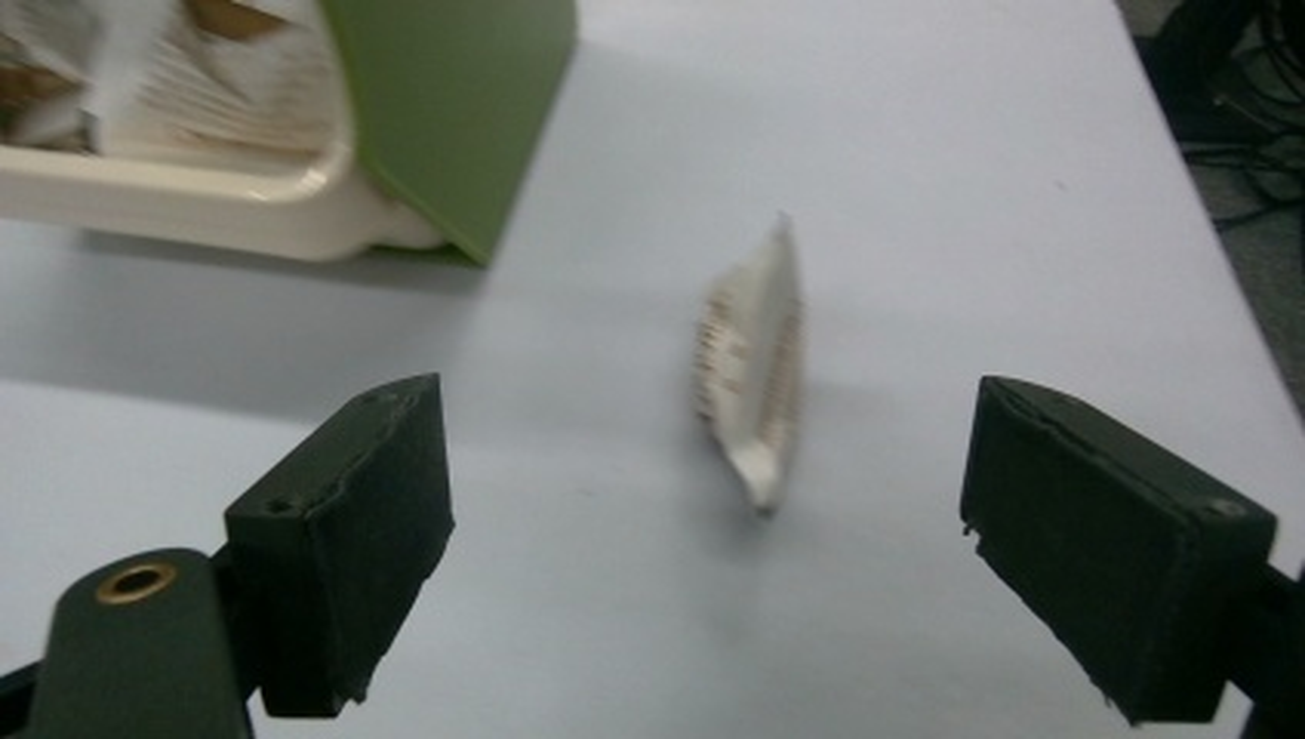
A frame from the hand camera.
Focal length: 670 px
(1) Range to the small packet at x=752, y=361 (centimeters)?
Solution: That's 14.5 cm.
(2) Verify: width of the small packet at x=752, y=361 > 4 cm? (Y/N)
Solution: N.
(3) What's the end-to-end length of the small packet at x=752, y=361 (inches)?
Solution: around 2.1 in
